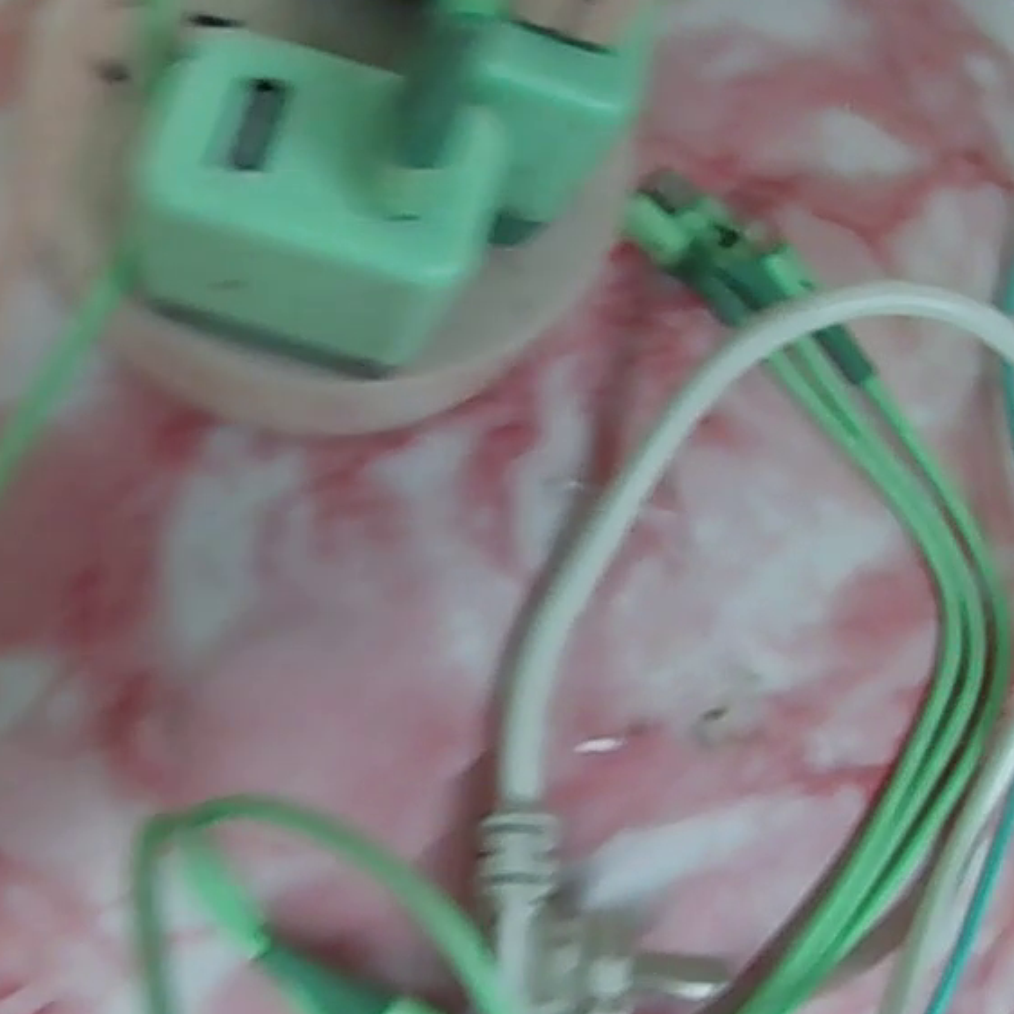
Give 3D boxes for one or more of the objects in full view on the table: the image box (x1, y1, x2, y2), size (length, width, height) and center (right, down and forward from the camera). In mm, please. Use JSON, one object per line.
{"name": "teal plug", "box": [130, 31, 509, 373], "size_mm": [40, 26, 81], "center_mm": [-30, -33, 165]}

